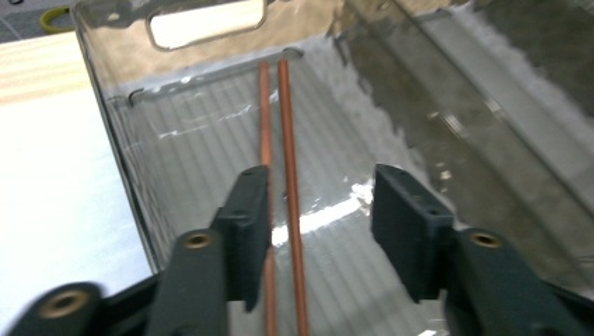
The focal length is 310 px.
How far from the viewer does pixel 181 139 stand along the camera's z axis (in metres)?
0.217

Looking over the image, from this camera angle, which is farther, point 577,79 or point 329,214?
point 577,79

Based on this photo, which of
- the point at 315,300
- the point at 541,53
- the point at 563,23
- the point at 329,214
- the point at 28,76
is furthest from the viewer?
the point at 541,53

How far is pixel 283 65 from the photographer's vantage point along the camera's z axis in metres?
0.261

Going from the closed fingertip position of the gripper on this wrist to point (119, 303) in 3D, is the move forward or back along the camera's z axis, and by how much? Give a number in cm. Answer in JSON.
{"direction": "back", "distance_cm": 5.4}

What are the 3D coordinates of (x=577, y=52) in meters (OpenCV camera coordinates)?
(0.226, -0.093, 0.244)

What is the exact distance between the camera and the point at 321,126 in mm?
237

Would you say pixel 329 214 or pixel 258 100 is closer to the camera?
pixel 329 214

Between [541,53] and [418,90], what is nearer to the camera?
[418,90]

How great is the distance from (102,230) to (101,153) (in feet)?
0.180

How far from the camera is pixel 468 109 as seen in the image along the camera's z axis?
0.179 meters

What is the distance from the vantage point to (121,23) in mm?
193

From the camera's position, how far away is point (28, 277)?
6.46 inches

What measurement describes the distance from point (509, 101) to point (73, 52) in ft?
1.230

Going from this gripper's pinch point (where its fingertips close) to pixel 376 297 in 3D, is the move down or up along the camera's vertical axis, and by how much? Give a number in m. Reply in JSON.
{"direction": "down", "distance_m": 0.070}

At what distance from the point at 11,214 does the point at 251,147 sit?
0.148 meters

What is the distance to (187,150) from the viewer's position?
8.40 inches

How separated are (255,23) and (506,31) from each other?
0.238 meters

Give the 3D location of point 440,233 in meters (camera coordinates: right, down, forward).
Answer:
(0.034, 0.015, 0.072)

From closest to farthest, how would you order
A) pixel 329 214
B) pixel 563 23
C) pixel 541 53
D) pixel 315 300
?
pixel 315 300, pixel 329 214, pixel 563 23, pixel 541 53

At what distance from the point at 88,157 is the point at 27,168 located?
35mm

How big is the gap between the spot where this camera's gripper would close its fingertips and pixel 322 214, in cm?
9.3

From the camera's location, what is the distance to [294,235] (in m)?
0.193

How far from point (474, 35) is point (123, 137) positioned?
338mm

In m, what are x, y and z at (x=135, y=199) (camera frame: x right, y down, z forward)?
(-0.065, 0.012, 0.121)

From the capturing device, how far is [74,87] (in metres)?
0.225

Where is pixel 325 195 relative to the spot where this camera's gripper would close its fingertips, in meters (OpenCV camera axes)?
(0.010, 0.011, 0.096)
